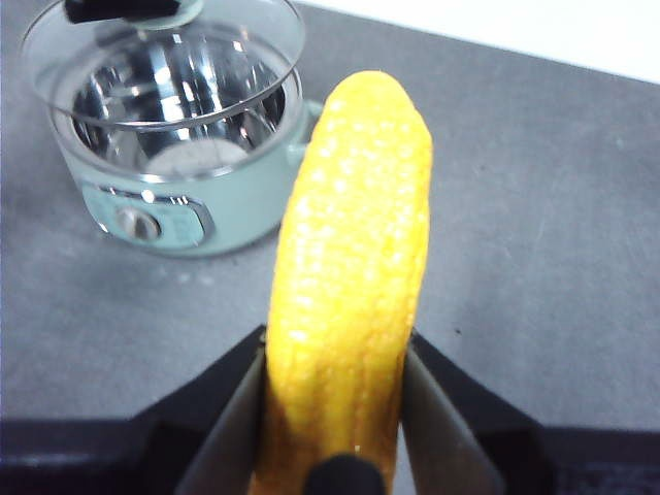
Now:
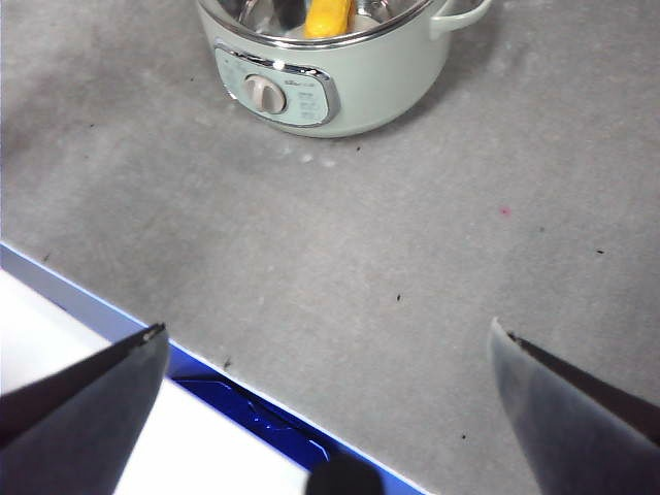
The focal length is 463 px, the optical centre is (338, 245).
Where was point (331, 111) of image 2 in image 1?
[206, 234]
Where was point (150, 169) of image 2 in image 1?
[8, 310]
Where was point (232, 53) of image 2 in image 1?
[99, 189]
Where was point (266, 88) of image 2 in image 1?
[139, 219]
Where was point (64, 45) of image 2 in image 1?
out of view
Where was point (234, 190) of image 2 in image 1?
[108, 320]
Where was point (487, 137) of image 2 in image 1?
hidden
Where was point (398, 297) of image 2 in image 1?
hidden
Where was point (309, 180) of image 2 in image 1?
[189, 300]
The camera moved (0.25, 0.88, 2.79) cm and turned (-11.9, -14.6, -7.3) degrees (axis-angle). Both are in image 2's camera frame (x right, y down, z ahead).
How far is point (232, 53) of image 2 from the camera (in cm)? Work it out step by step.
Same point in image 1: (99, 189)
Lens distortion: small
Without the rotation = (99, 189) rotated by (11.9, 14.6, 7.3) degrees = (240, 75)
Shift in y = 75 - 53 = 22 px
Pixels from centre = 75 - 245 = -170 px
Depth = (focal length * move down - pixels from centre * move ahead) / shift = (463 * 0.88 - (-170) * 2.79) / 22 = (407.44 - (-474.3)) / 22 = 881.74 / 22 = 40.1 cm
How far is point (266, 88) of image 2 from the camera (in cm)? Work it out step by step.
Same point in image 1: (139, 219)
Lens distortion: small
Without the rotation = (139, 219) rotated by (11.9, 14.6, 7.3) degrees = (273, 108)
Shift in y = 108 - 88 = 20 px
Pixels from centre = 108 - 245 = -137 px
Depth = (focal length * move down - pixels from centre * move ahead) / shift = (463 * 0.88 - (-137) * 2.79) / 20 = (407.44 - (-382.23)) / 20 = 789.67 / 20 = 39.5 cm
